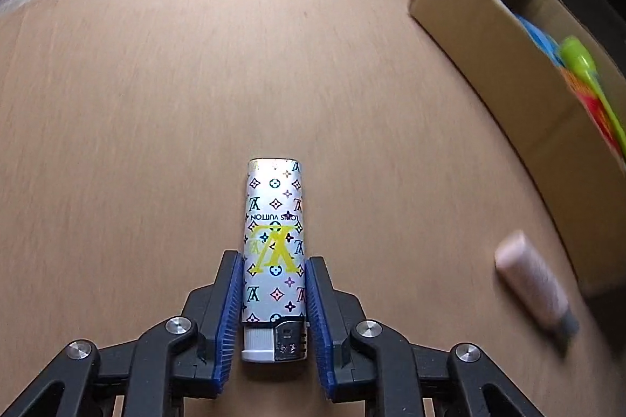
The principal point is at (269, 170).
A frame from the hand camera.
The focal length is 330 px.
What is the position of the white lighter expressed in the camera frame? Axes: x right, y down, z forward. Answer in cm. [0.0, 2.1, 12.3]
